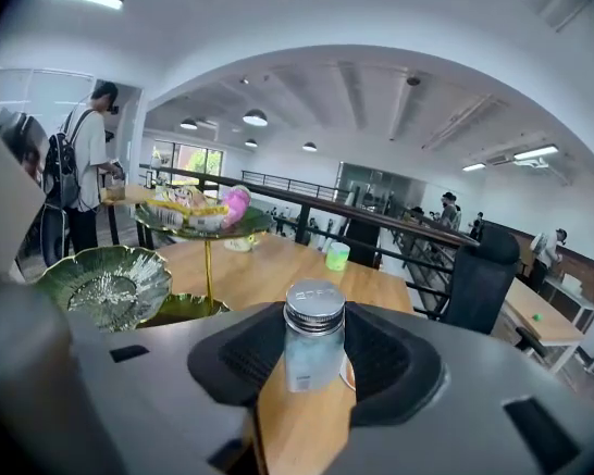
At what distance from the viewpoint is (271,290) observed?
0.54 meters

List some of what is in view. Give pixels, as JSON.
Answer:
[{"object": "small clear bottle", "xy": [313, 350]}, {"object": "bowl", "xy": [58, 271]}]

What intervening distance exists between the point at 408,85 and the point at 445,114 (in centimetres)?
137.9

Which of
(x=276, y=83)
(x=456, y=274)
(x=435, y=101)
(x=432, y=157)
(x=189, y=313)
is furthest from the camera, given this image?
(x=432, y=157)

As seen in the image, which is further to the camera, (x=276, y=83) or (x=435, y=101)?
(x=276, y=83)

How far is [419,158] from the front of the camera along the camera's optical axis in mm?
4753

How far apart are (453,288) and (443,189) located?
6.55 meters

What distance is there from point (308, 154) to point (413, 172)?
431.3 centimetres

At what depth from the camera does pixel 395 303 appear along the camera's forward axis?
0.55 meters

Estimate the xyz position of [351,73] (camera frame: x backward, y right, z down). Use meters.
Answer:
(-2.497, 1.139, -3.635)

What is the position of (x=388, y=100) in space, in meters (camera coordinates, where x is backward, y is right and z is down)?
(-3.003, 2.311, -3.523)

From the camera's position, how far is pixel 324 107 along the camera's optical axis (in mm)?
4266

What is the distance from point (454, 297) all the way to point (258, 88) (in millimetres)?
5773

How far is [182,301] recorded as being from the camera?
31.8 cm

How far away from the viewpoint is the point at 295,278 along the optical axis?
0.63 meters

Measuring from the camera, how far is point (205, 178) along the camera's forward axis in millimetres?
1549

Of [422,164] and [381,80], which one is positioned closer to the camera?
[381,80]

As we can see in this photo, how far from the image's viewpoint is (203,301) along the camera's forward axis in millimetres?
333
